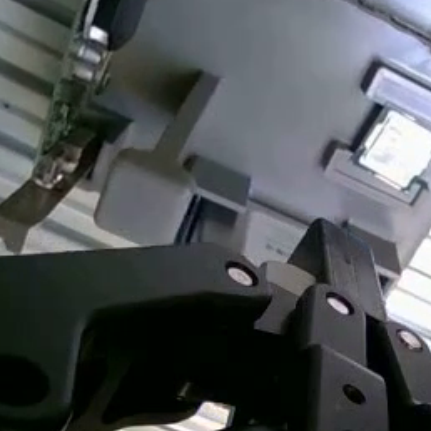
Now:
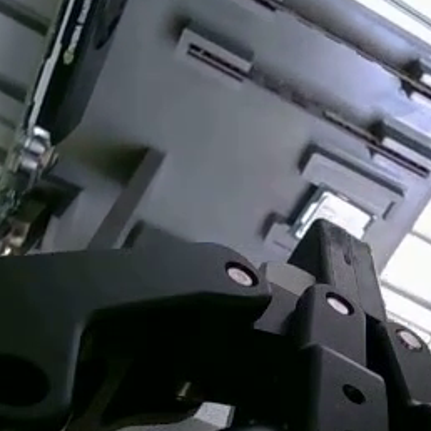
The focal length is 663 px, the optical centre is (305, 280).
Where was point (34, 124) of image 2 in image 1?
[90, 24]
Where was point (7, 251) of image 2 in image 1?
[59, 177]
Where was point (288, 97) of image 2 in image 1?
[354, 1]
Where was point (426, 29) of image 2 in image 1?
out of view
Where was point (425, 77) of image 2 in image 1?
out of view
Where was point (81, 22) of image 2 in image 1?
out of view
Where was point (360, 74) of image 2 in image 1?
out of view
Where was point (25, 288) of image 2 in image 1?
on the gripper
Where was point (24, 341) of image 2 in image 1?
on the gripper
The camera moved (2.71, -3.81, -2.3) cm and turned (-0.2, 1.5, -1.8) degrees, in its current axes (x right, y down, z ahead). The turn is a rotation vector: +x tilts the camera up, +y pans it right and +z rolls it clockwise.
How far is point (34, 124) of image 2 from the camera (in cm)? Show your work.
Same point in image 1: (90, 24)
Lens distortion: small
Without the rotation = (90, 24) rotated by (0.2, -1.5, 1.8) degrees = (79, 12)
Parallax in y = 12 − 124 = -112 px
Pixels from centre = 12 − 280 = -268 px
Depth = (focal length × move down − pixels from centre × move ahead) ÷ parallax = (663 × (-3.81) − (-268) × (-2.3)) ÷ (-112) = (-2526.03 − 616.4) ÷ (-112) = -3142.43 ÷ (-112) = 28.1 cm
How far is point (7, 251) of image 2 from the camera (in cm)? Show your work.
Same point in image 1: (59, 177)
Lens distortion: small
Without the rotation = (59, 177) rotated by (0.2, -1.5, 1.8) degrees = (42, 166)
Parallax in y = 166 − 251 = -85 px
Pixels from centre = 166 − 280 = -114 px
Depth = (focal length × move down − pixels from centre × move ahead) ÷ parallax = (663 × (-3.81) − (-114) × (-2.3)) ÷ (-85) = (-2526.03 − 262.2) ÷ (-85) = -2788.23 ÷ (-85) = 32.8 cm
